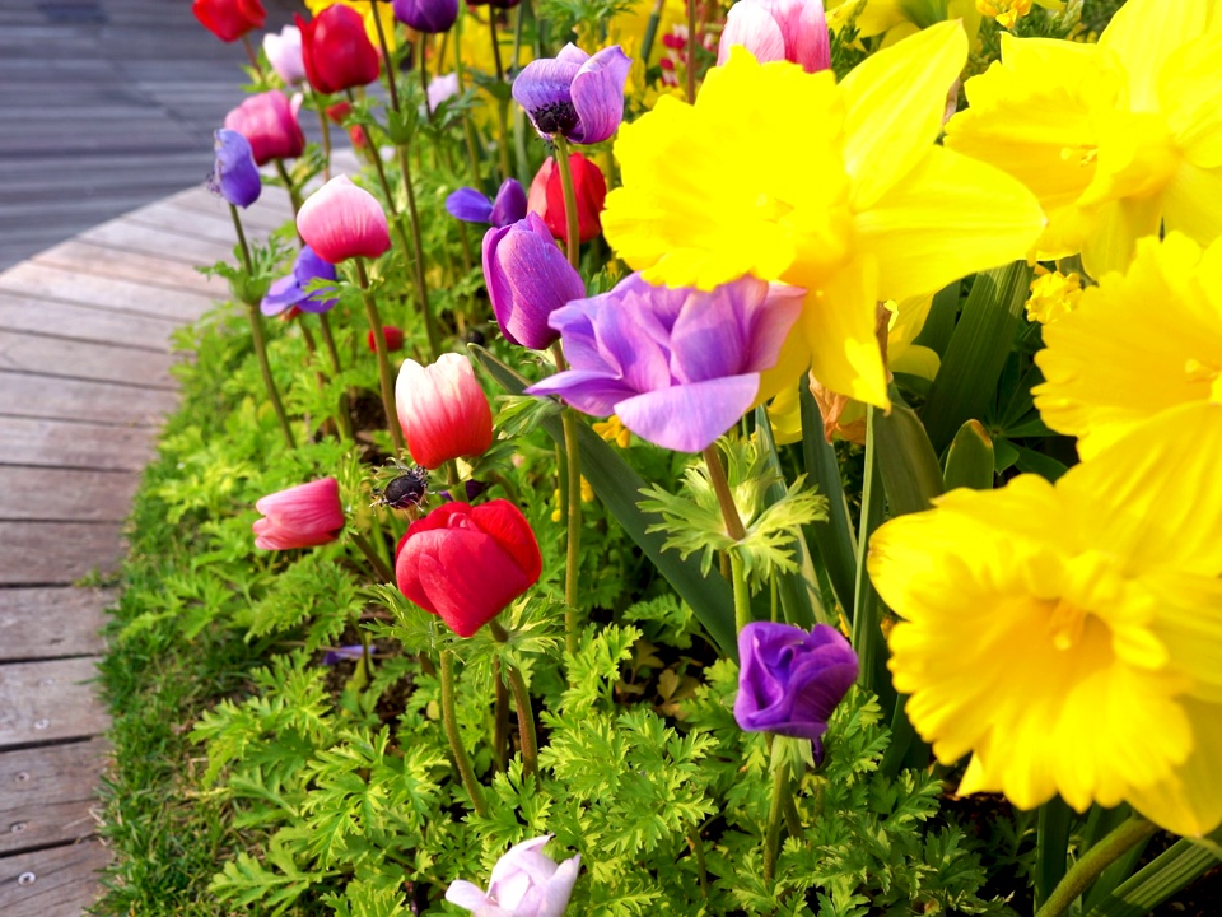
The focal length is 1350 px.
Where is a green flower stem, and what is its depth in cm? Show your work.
Pixel: (572, 511)
Opposite edges: (559, 341), (574, 655)
Size in pixels = sqrt((574 - 559)^2 + (655 - 341)^2) = 314 px
Real size ≈ 11.3 cm
Distance from the camera = focal length * real size / size in pixels = 1350 * 11.3 / 314 = 48.6 cm
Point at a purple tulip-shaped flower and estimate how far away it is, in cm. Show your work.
Pixel: (671, 355)
Opposite edges: (527, 389), (786, 336)
Size in pixels = sqrt((786 - 527)^2 + (389 - 336)^2) = 264 px
Real size ≈ 6.1 cm
Distance from the camera = focal length * real size / size in pixels = 1350 * 6.1 / 264 = 31.2 cm
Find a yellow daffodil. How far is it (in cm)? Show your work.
Pixel: (816, 196)
Opposite edges: (611, 192), (1038, 209)
Size in pixels = sqrt((1038 - 611)^2 + (209 - 192)^2) = 427 px
Real size ≈ 9.9 cm
Distance from the camera = focal length * real size / size in pixels = 1350 * 9.9 / 427 = 31.3 cm
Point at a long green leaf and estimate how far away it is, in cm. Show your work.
Pixel: (630, 515)
Opposite edges: (474, 344), (735, 655)
Size in pixels = sqrt((735 - 474)^2 + (655 - 344)^2) = 406 px
Real size ≈ 14.3 cm
Distance from the camera = focal length * real size / size in pixels = 1350 * 14.3 / 406 = 47.5 cm
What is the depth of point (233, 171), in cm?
64.7
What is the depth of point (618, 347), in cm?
32.3
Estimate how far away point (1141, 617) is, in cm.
26.1
